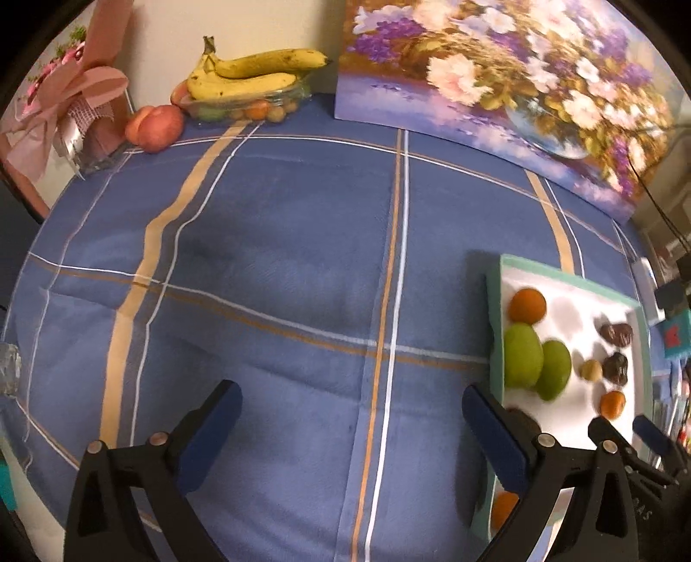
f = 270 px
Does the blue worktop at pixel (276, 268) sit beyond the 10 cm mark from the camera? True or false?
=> true
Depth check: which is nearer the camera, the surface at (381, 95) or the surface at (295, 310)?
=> surface at (295, 310)
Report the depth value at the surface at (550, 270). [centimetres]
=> 20
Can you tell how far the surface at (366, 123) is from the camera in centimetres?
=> 30
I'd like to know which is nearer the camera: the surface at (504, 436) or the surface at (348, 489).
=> surface at (504, 436)
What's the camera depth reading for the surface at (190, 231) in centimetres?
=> 21
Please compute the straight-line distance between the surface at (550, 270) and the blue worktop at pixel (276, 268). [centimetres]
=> 25
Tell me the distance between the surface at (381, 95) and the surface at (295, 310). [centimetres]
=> 29
